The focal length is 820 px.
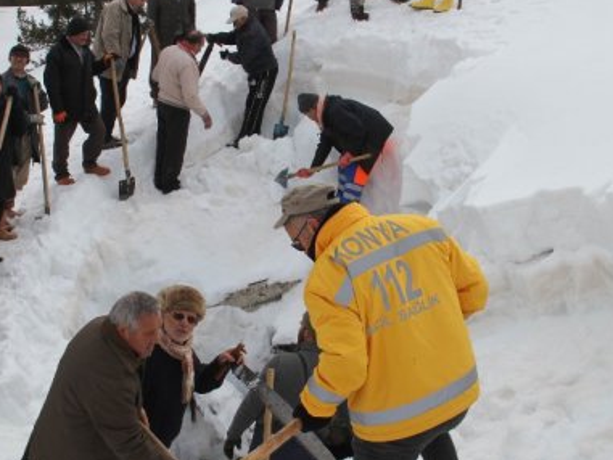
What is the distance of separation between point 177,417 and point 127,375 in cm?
93

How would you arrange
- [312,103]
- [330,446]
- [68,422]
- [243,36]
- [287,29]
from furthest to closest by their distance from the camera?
[287,29], [243,36], [312,103], [330,446], [68,422]

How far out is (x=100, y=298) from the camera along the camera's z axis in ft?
24.3

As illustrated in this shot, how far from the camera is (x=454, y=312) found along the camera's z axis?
9.71 ft

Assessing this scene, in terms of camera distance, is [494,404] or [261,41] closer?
[494,404]

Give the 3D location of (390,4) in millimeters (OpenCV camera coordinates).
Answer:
(992, -2698, 10008)

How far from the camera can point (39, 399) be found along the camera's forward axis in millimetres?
5647

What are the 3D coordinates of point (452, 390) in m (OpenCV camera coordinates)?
(0.51, 0.56, 2.90)

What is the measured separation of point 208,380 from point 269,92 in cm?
513

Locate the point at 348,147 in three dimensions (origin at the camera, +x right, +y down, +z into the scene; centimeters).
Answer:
(35, -69, 695)

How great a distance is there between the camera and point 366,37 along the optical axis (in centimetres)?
897

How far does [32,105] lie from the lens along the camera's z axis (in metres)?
7.27

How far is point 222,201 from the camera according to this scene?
8.49 metres

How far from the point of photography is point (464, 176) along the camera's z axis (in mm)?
6344

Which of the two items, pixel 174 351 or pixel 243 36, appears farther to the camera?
pixel 243 36

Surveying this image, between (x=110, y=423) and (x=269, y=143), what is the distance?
225 inches

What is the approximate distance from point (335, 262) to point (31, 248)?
498cm

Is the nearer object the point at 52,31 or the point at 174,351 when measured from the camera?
the point at 174,351

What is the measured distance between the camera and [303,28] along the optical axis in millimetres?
9759

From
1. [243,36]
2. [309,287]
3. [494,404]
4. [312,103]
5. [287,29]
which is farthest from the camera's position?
[287,29]

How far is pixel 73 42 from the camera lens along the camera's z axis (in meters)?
7.42

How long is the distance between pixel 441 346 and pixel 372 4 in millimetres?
7932

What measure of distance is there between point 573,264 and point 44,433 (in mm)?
2909
